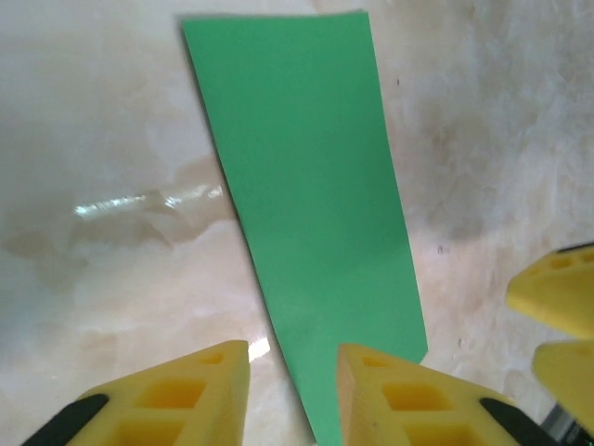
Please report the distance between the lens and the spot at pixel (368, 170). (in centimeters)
roughly 18.4 cm

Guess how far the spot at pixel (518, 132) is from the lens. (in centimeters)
roughly 28.3 cm

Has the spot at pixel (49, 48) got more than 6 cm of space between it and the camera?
yep

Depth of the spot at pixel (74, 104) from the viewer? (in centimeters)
roughly 10.8 cm

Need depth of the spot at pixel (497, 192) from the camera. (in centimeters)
roughly 26.8 cm

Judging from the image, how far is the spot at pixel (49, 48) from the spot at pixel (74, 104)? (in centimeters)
roughly 1.6 cm

